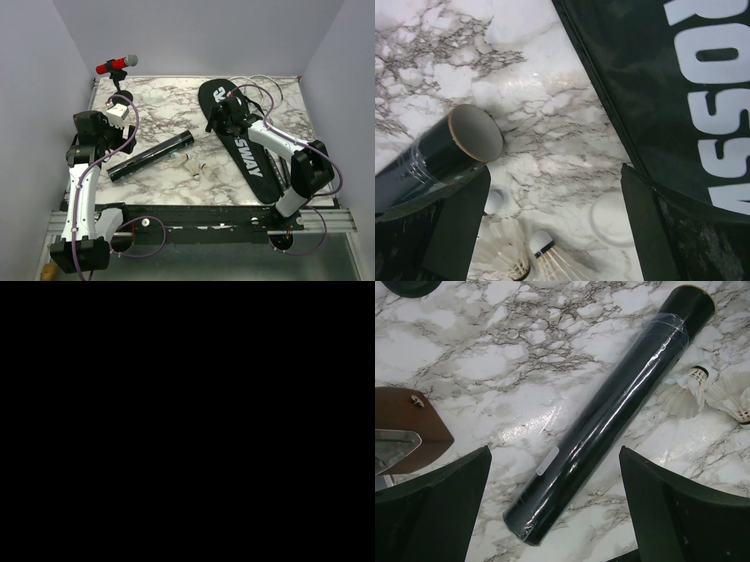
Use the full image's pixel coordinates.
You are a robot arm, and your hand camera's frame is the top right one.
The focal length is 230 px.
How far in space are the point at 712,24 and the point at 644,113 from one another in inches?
3.19

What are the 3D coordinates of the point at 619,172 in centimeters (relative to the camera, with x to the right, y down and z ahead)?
(5.6, 3.1, 23.3)

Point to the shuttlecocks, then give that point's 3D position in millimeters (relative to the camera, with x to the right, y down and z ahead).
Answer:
(545, 257), at (-21, 129, 253)

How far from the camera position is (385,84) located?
1.011 feet

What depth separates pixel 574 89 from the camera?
22.9 centimetres

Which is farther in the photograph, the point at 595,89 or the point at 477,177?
the point at 595,89

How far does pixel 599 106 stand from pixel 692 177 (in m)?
0.107

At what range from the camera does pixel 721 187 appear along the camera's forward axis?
0.205 metres

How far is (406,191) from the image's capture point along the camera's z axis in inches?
9.32

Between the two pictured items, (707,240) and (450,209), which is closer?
(707,240)

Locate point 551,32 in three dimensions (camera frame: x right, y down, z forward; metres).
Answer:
(-0.012, -0.107, 0.223)

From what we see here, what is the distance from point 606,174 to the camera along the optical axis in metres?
0.238

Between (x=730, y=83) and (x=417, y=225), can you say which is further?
(x=730, y=83)

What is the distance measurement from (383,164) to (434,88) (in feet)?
0.543

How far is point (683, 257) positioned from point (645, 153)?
0.150 m

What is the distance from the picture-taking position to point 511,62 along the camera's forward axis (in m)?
0.243

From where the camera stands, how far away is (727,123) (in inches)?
7.15

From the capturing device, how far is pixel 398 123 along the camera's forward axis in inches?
12.49
